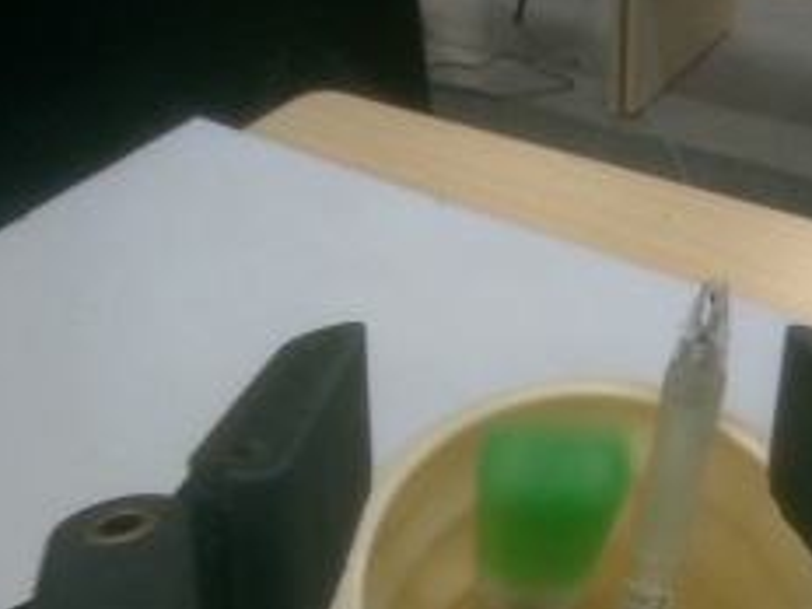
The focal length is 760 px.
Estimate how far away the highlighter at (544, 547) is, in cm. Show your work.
Actual size ≈ 2.6 cm
Edges: (477, 547), (600, 547)
Size in pixels = 600 - 477 = 123 px
Depth = focal length × actual size / size in pixels = 760 × 2.6 / 123 = 16.1 cm
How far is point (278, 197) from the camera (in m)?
0.407
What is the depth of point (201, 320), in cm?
33.9
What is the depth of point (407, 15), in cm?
109.8
